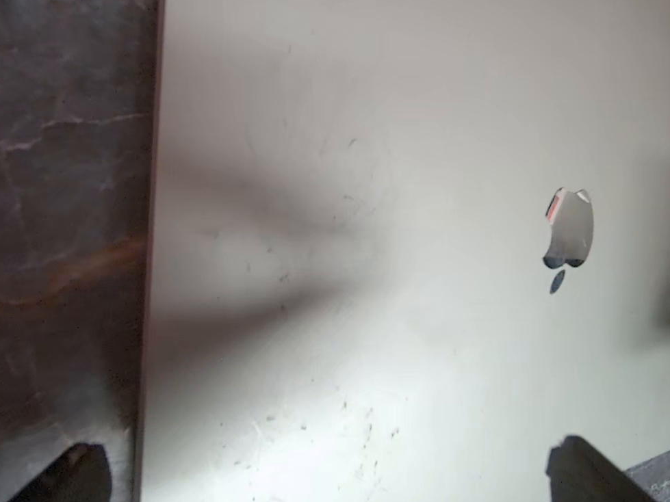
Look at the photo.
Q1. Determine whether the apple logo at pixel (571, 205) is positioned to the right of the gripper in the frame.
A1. Yes

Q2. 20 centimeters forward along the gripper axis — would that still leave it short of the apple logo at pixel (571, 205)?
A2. No

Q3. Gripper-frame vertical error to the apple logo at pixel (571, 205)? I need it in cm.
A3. Up by 0.7 centimeters

